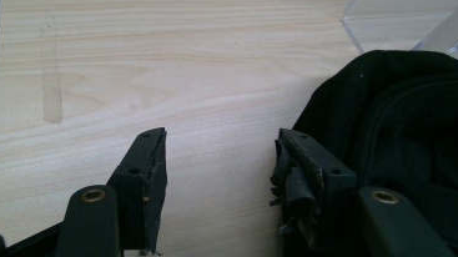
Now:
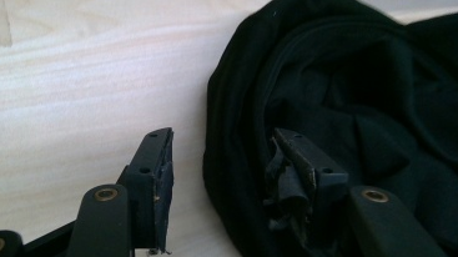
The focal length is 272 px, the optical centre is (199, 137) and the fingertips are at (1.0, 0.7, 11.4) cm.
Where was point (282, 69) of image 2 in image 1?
[377, 138]
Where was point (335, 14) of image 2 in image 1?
[425, 74]
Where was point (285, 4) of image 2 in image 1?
[369, 65]
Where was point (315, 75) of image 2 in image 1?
[411, 146]
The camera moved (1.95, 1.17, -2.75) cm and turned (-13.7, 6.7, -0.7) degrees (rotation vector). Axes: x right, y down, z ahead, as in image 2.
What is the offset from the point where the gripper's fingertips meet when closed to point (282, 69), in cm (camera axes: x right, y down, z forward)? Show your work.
Match in image 1: (377, 138)
Lens distortion: small
Without the rotation = (377, 138) rotated by (13.7, -6.7, 0.7) degrees = (339, 76)
Parallax in x = 339 - 282 = 57 px
Pixels from centre = 339 - 199 = 140 px
Depth = (focal length · move right - pixels from centre · move ahead) / parallax = (272 · 1.95 - 140 · (-2.75)) / 57 = (530.4 - (-385)) / 57 = 915.4 / 57 = 16.1 cm
Right of the camera = (x - centre x) · depth / focal length = (282 - 199) · 16.1 / 272 = 4.9 cm
Down from the camera = (y - centre y) · depth / focal length = (69 - 137) · 16.1 / 272 = -4.0 cm
Offset = (right, down, depth) - fingertips = (4.9, -4.0, 16.1) - (1.0, 0.7, 11.4) = (3.9, -4.7, 4.7) cm
If I closed now, would that point be between the fingertips? no
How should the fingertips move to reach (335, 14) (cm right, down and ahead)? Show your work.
Match in image 1: (425, 74)
Lens distortion: small
Without the rotation = (425, 74) rotated by (13.7, -6.7, 0.7) degrees = (393, 12)
Parallax in x = 393 - 335 = 58 px
Pixels from centre = 393 - 199 = 194 px
Depth = (focal length · move right - pixels from centre · move ahead) / parallax = (272 · 1.95 - 194 · (-2.75)) / 58 = (530.4 - (-533.5)) / 58 = 1063.9 / 58 = 18.3 cm
Right of the camera = (x - centre x) · depth / focal length = (335 - 199) · 18.3 / 272 = 9.2 cm
Down from the camera = (y - centre y) · depth / focal length = (14 - 137) · 18.3 / 272 = -8.3 cm
Offset = (right, down, depth) - fingertips = (9.2, -8.3, 18.3) - (1.0, 0.7, 11.4) = (8.2, -9.0, 6.9) cm
If I closed now, would that point be between the fingertips? no
